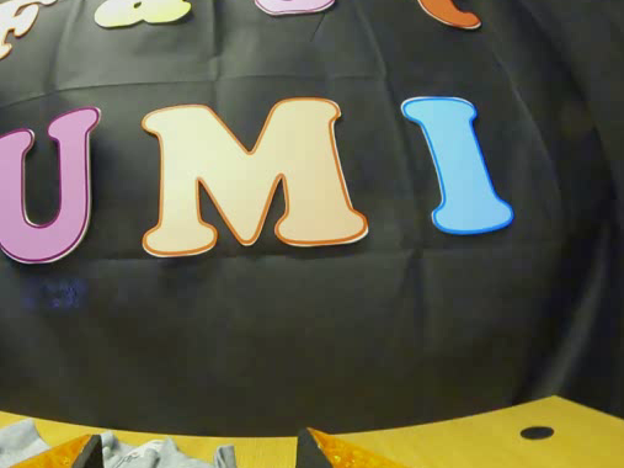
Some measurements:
Q: Camera-wise, point (154, 442) or point (501, 70), which is closer?
A: Point (154, 442).
Q: Checking: how far is point (252, 258) from my camera right now? Answer in cm. A rough figure will do.
A: About 61 centimeters.
Q: Estimate, in the real 3D scene, the distance from point (252, 258) to point (426, 272). Answer in cm. A rough figure will do.
A: About 28 centimeters.
